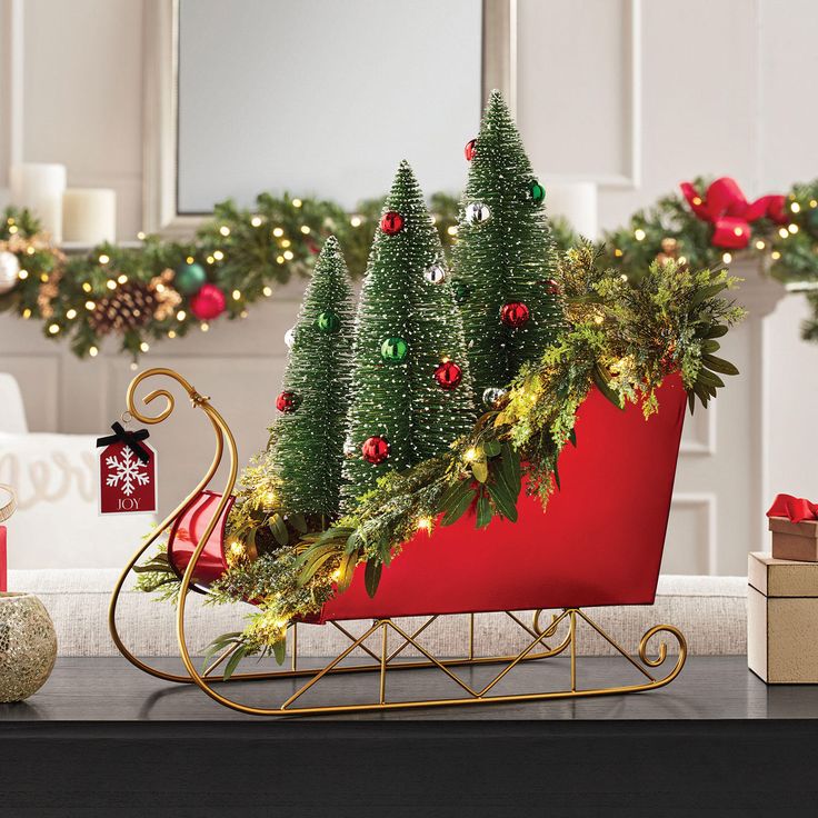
Operator: Is the width of the joy gift tag above 0.02 m? (Y/N)
Robot: Y
